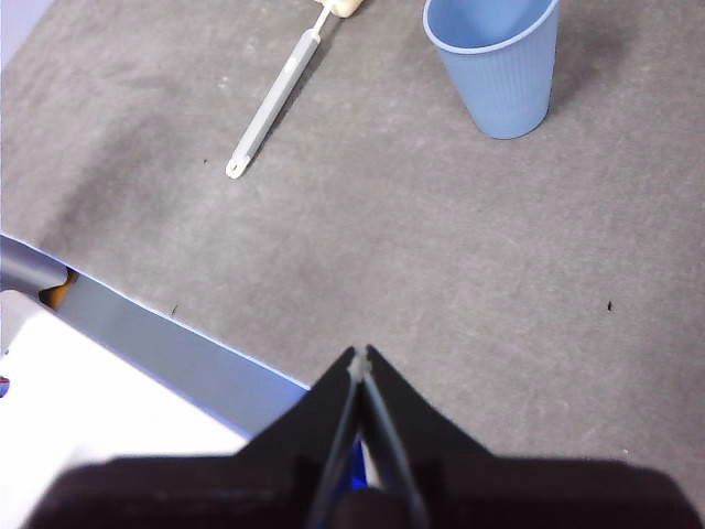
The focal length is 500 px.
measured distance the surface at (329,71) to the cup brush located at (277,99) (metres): 0.060
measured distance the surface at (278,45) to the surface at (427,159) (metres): 0.241
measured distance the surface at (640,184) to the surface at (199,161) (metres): 0.399
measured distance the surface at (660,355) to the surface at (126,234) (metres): 0.481
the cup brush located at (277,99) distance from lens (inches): 19.0
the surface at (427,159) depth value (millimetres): 407
